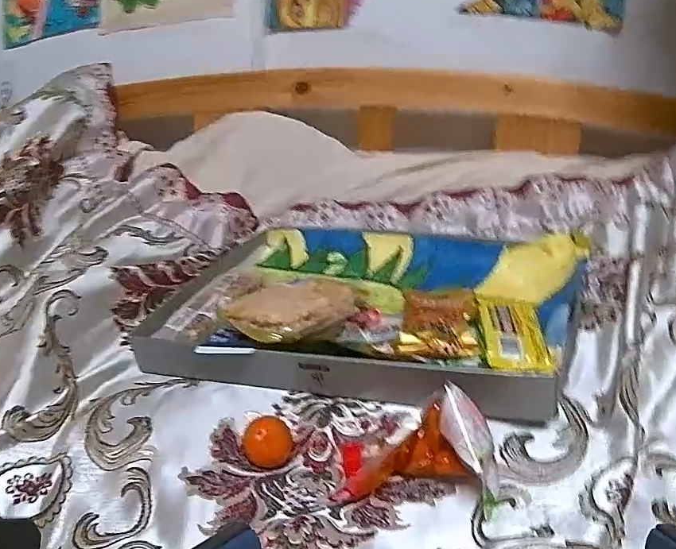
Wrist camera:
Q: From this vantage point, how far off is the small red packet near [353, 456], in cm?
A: 37.0 cm.
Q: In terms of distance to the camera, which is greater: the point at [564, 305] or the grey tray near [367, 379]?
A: The point at [564, 305].
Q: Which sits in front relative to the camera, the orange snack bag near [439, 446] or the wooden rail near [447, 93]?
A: The orange snack bag.
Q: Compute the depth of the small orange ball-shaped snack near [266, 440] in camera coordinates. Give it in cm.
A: 37.5 cm.
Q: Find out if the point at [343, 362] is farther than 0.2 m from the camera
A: Yes.
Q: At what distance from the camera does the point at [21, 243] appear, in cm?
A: 63.1 cm.
